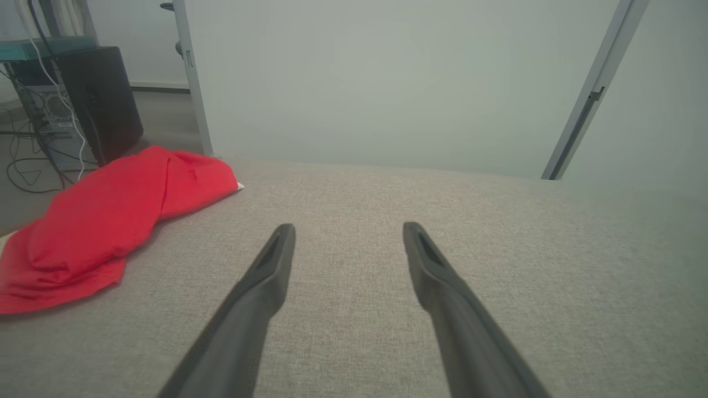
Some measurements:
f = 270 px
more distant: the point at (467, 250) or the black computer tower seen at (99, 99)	the black computer tower seen at (99, 99)
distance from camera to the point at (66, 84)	0.894 m
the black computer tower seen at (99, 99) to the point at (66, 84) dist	0.173 m
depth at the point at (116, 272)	0.224 m
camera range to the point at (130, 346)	0.180 m
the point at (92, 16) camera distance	1.956 m
